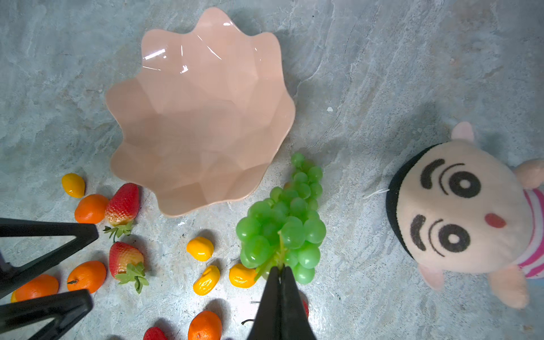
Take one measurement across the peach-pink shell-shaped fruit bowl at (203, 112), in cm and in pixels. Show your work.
True size ≈ 23.0 cm
Opposite edges: (149, 188), (250, 36)
Size in the image = √((250 − 149)² + (188 − 36)²) = 182 px
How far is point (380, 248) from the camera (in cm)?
24.9
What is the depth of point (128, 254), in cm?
26.5
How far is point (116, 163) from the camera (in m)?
0.243
